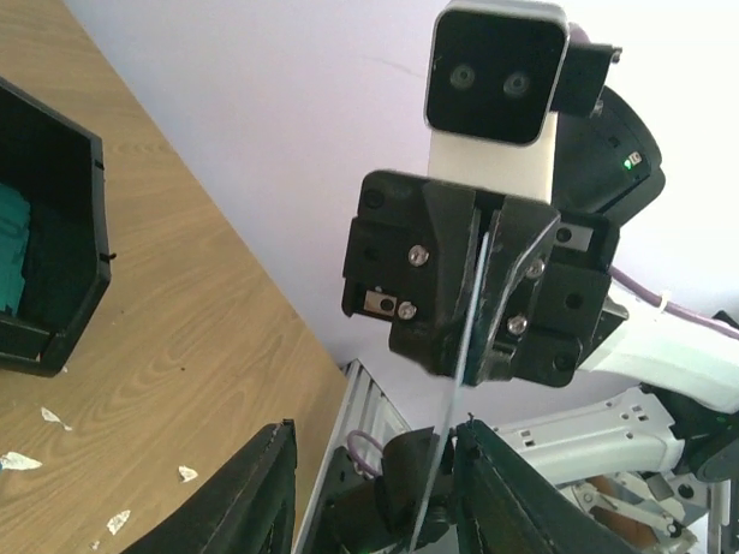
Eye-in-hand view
What's the z-distance of pixel (x=364, y=508) from the camera?
Answer:
43.7 centimetres
What's the z-distance of pixel (x=424, y=36) from the camera?
Answer:
58.8 centimetres
What's the z-distance of pixel (x=627, y=245) from the camera?
Answer:
63.5 centimetres
What's the z-distance of pixel (x=482, y=488) from the camera?
Answer:
7.7 centimetres
What's the z-distance of pixel (x=105, y=302) from the camera?
Answer:
38.3 centimetres
What's the z-distance of pixel (x=100, y=160) from the camera?
Answer:
35.0 centimetres
